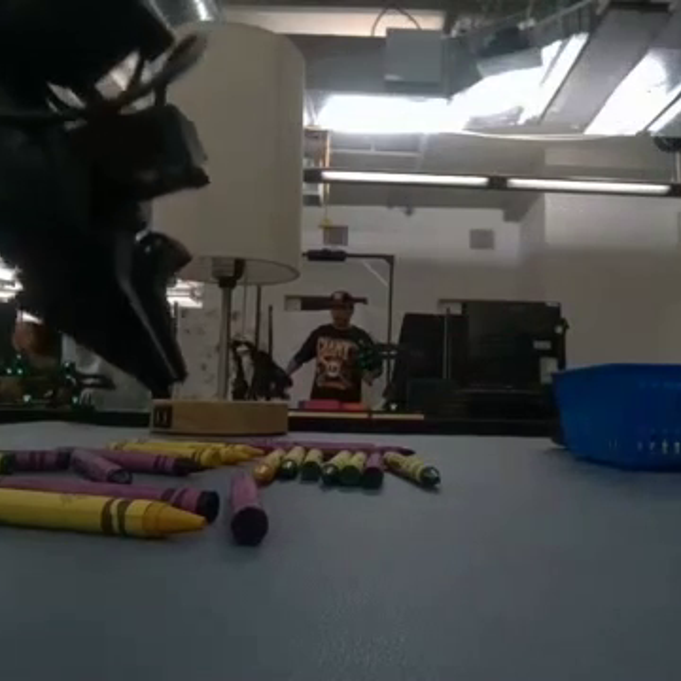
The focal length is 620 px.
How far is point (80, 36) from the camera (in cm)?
30.6
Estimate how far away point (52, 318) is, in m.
0.29
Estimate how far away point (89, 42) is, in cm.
30.9
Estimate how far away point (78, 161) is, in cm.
30.0
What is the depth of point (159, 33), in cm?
33.0
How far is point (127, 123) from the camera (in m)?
0.30
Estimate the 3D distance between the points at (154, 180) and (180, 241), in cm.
7.7
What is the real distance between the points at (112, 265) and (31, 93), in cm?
11.2
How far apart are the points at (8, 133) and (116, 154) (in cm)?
5.5
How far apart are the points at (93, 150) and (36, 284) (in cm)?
7.2
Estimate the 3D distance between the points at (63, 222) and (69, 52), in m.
0.10
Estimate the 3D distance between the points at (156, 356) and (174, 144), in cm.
10.5
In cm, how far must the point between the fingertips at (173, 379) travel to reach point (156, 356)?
2.1
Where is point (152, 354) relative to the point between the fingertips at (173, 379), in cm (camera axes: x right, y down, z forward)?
-0.4, -1.3, -1.8
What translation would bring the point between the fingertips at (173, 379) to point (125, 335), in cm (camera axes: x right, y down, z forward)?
-1.6, -2.3, -2.1
